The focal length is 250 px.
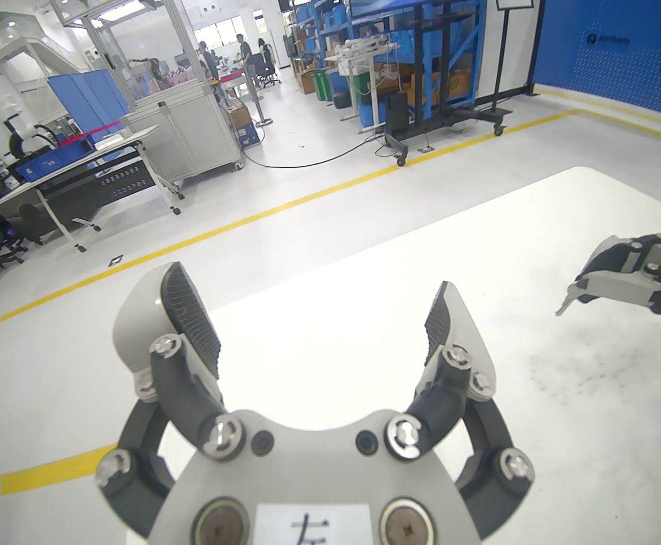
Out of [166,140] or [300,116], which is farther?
[300,116]

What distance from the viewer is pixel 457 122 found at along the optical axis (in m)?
2.226

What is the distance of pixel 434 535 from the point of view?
0.048 metres

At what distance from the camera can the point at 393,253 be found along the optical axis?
1.511 ft

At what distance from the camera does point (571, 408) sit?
0.812ft

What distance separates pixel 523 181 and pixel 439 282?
1.812 meters

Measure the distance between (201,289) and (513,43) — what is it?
3.838 meters

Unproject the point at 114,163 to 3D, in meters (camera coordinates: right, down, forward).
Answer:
(-1.912, -1.009, 2.173)

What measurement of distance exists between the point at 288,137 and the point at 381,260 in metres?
3.489

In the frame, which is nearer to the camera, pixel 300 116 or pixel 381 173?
pixel 381 173

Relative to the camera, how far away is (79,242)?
2595 mm

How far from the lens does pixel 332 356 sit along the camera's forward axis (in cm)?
35.2

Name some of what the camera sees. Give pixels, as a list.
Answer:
- thin silver key (565, 305)

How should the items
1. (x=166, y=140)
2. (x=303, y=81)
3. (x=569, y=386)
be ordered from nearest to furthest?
(x=569, y=386)
(x=166, y=140)
(x=303, y=81)

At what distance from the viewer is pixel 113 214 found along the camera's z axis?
113.78 inches

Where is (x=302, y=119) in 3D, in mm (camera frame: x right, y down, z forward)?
(-298, -2413, 3850)

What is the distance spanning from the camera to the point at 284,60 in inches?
233.72

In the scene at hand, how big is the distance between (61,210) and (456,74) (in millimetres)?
4201
